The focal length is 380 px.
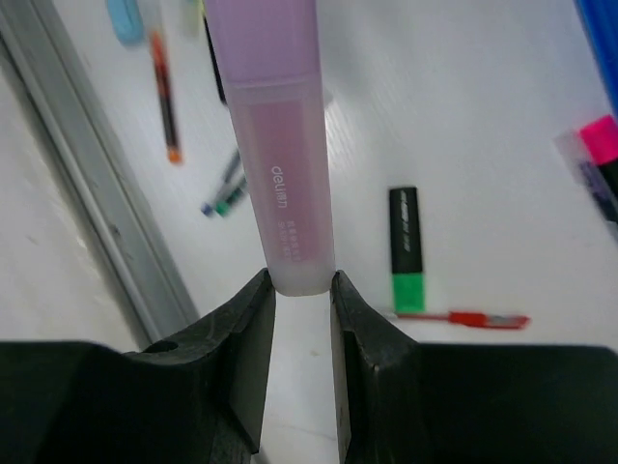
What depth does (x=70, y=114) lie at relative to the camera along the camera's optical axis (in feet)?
1.122

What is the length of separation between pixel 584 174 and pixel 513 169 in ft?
0.190

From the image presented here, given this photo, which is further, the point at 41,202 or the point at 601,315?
the point at 41,202

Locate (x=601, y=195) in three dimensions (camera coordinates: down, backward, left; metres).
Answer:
(-0.028, -0.310, -0.234)

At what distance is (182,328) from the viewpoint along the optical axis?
347mm

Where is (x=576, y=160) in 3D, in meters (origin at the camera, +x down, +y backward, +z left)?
(-0.057, -0.315, -0.218)

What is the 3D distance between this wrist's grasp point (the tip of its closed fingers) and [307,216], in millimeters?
44

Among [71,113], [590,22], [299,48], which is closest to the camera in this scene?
[299,48]

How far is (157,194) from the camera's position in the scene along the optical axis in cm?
34.0

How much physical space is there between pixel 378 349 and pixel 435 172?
0.273 m

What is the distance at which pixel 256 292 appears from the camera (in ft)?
0.382

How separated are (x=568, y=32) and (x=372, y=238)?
0.235m

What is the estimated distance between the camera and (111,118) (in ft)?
1.113

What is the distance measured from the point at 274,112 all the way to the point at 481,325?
0.300m

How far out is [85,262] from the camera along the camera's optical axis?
0.343 m

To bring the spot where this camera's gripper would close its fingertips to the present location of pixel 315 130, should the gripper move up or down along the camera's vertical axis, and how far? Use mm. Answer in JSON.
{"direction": "up", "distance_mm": 43}

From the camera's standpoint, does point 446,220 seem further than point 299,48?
Yes

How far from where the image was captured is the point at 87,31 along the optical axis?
336mm

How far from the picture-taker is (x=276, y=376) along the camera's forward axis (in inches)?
13.47

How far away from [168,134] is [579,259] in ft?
1.216

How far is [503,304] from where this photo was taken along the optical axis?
32.5 centimetres

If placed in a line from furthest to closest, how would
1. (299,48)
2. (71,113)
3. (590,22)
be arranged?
(71,113) → (590,22) → (299,48)

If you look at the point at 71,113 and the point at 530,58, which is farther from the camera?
the point at 71,113

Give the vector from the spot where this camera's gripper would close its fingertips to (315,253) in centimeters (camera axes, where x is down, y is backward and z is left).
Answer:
(-1.1, 2.4, -0.5)

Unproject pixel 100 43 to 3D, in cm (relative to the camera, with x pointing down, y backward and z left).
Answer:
(-16.6, -33.6, 19.4)

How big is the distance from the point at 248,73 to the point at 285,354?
29.9 centimetres

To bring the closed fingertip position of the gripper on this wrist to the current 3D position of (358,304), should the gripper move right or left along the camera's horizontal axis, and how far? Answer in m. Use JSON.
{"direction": "right", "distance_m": 0.017}
